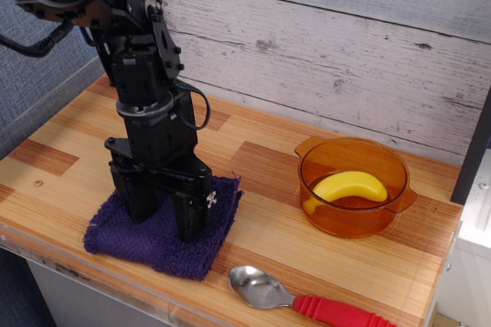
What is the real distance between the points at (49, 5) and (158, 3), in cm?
7.5
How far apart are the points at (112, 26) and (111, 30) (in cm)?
0.9
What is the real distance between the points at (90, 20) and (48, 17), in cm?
2.3
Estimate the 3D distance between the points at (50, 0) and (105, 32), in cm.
6.8
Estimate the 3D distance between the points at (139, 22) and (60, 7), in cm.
4.8
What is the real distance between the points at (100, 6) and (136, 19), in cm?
3.0
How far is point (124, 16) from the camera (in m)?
0.315
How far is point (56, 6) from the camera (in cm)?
29.7
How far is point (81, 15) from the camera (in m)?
0.313
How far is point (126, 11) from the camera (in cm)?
30.9
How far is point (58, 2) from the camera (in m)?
0.274
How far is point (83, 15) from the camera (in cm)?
31.1
